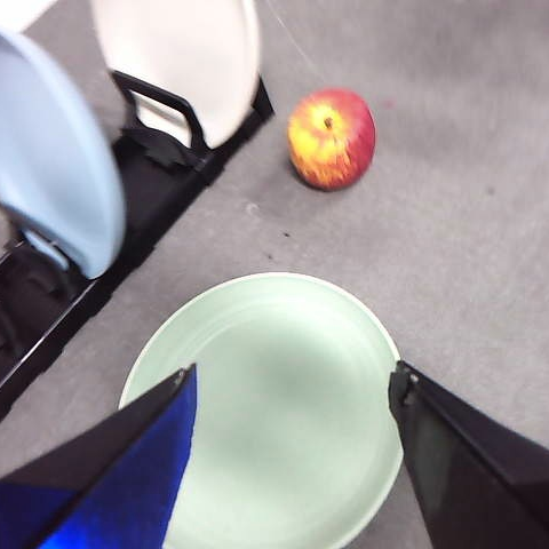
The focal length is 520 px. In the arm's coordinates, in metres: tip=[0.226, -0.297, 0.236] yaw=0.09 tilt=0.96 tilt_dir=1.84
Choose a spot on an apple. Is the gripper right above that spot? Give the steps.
Apple: pixel (331, 130)
Where the gripper would land: (391, 517)
Error right in the picture ≈ -0.009 m
Error up in the picture ≈ 0.256 m
Picture right, in the arm's axes = (cos(yaw), sin(yaw)) = (cos(0.09), sin(0.09)) = (0.996, 0.090)
Picture up, in the arm's axes = (-sin(yaw), cos(yaw)) = (-0.090, 0.996)
Move = error right × picture right + error up × picture up = -0.009 × (0.996, 0.090) + 0.256 × (-0.090, 0.996) = (-0.032, 0.254) m
Goal = tip + move = (0.226, -0.297) + (-0.032, 0.254) = (0.194, -0.043) m
Distance to move = √((-0.032)² + 0.254²) = 0.256 m
Lined up (within 0.02 m)? 0.256 ≥ 0.02, so no
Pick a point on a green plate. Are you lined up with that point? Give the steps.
Green plate: pixel (293, 468)
Where the gripper would land: (391, 517)
Error right in the picture ≈ -0.059 m
Error up in the picture ≈ 0.030 m
Picture right, in the arm's axes = (cos(yaw), sin(yaw)) = (cos(0.09), sin(0.09)) = (0.996, 0.090)
Picture up, in the arm's axes = (-sin(yaw), cos(yaw)) = (-0.090, 0.996)
Move = error right × picture right + error up × picture up = -0.059 × (0.996, 0.090) + 0.030 × (-0.090, 0.996) = (-0.061, 0.025) m
Goal = tip + move = (0.226, -0.297) + (-0.061, 0.025) = (0.165, -0.272) m
Distance to move = √((-0.061)² + 0.025²) = 0.066 m
Lined up (within 0.02 m)? 0.066 ≥ 0.02, so no
